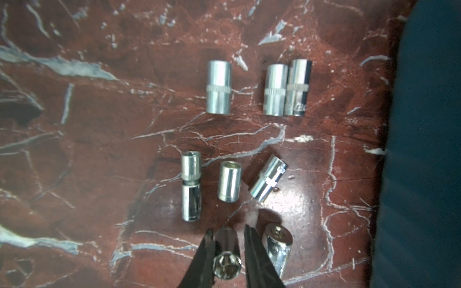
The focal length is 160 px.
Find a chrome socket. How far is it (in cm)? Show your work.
Location: (274, 169)
Edge pixels: (254, 197), (281, 159)
Size in the image = sqrt((281 - 254)^2 + (197 - 159)^2) = 47 px
Physical size ≈ 2.5 cm
Distance from the camera = focal length * physical size / size in the image = 160 * 2.5 / 47 = 8.5 cm
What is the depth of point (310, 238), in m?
0.112
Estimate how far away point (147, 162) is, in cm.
9.6
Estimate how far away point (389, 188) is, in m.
0.094
